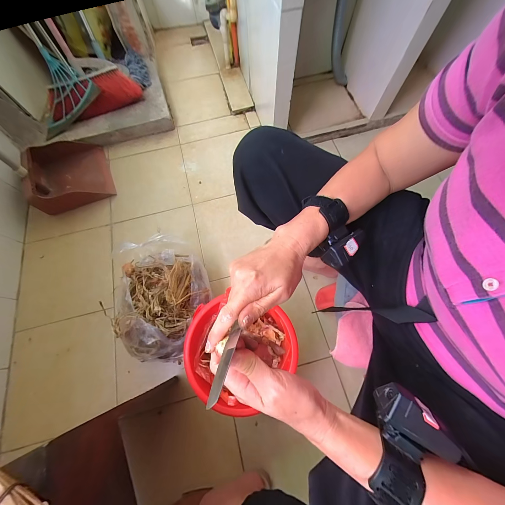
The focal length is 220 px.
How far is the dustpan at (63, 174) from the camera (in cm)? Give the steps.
Opposite edges: (23, 180), (113, 180)
Real span ≈ 33.0 cm
Span in pixels = 113 - 23 = 90 px
Distance from the camera = focal length × real span / span in pixels = 220 × 33.0 / 90 = 80.7 cm
